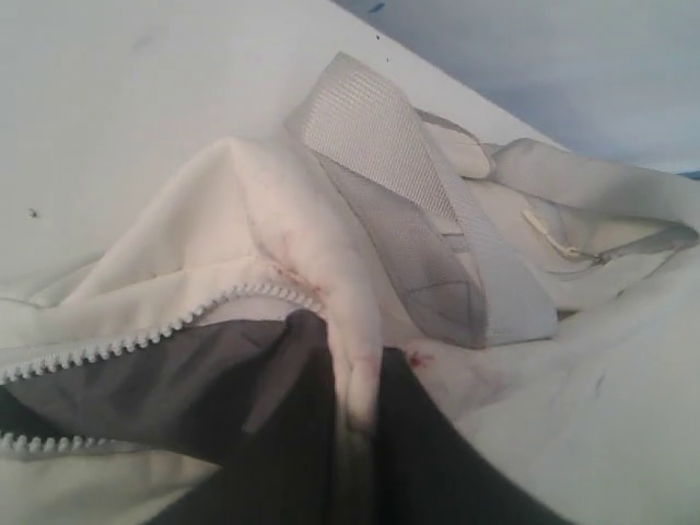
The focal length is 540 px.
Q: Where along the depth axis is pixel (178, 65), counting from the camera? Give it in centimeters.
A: 23.5
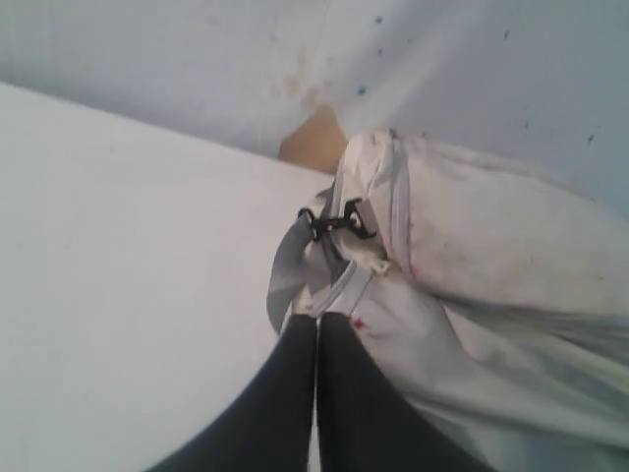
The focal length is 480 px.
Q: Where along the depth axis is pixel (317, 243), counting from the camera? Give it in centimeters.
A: 57.1
